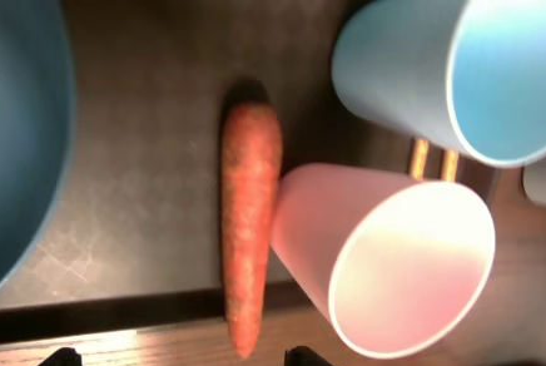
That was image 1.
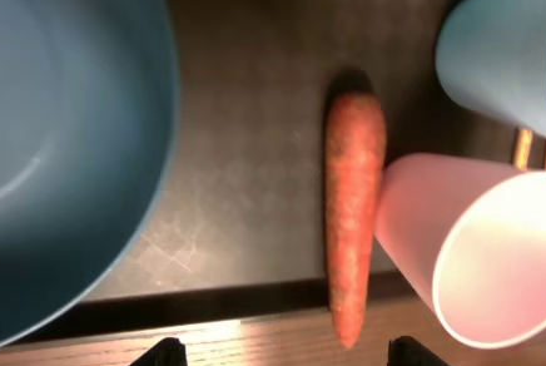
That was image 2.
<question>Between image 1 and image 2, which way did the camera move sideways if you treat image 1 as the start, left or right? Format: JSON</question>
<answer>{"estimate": "left"}</answer>
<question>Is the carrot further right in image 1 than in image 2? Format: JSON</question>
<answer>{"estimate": "no"}</answer>
